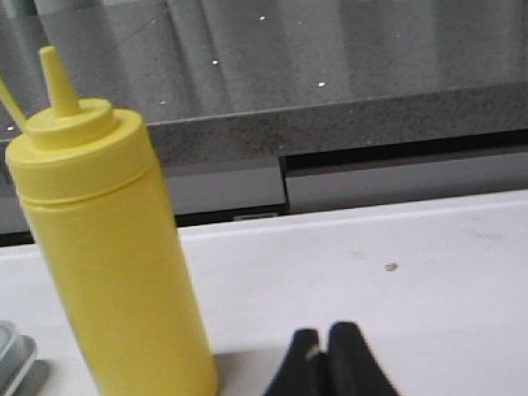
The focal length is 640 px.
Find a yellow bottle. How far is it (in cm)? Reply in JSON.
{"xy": [83, 162], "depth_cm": 26.4}
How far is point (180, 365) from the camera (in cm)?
31.9
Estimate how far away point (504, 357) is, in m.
0.36
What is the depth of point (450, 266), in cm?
44.1
